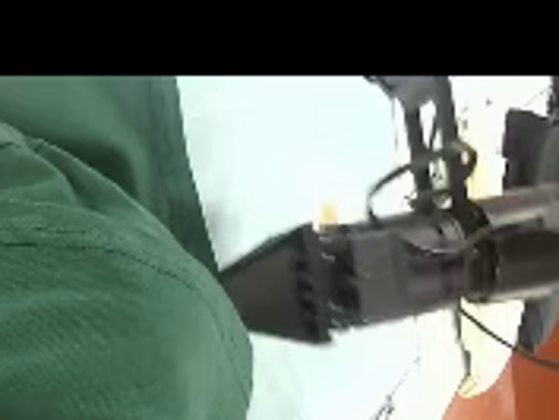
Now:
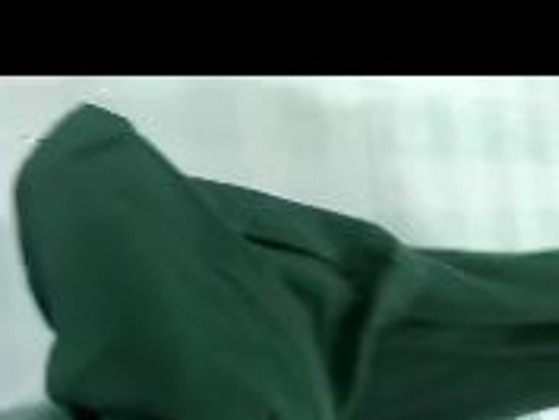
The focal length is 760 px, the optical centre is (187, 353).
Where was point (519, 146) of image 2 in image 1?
out of view
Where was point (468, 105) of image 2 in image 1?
out of view
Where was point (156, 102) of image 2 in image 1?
out of view
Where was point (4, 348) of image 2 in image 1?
out of view
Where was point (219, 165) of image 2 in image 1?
out of view
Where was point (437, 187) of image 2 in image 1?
out of view
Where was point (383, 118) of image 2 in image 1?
out of view
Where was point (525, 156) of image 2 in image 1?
out of view
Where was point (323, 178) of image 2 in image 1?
out of view
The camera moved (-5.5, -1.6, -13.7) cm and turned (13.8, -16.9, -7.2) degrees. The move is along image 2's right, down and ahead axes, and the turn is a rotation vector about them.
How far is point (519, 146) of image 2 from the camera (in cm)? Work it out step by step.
Match in image 1: out of view, so can't triangulate
Depth ≈ 67.5 cm
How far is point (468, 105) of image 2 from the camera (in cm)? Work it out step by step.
Match in image 1: out of view, so can't triangulate
Depth ≈ 62.1 cm
